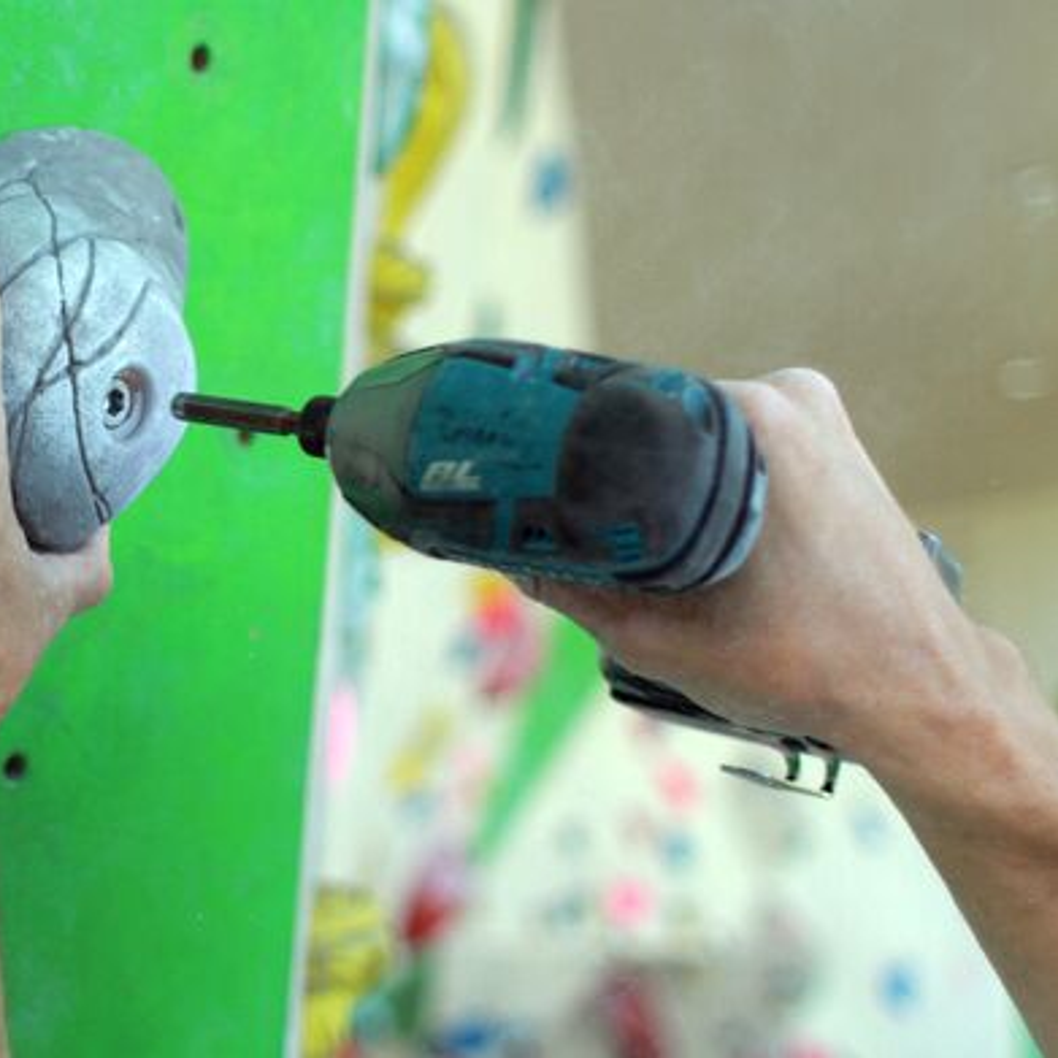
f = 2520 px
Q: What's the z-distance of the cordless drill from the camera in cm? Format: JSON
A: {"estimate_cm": 65.2}
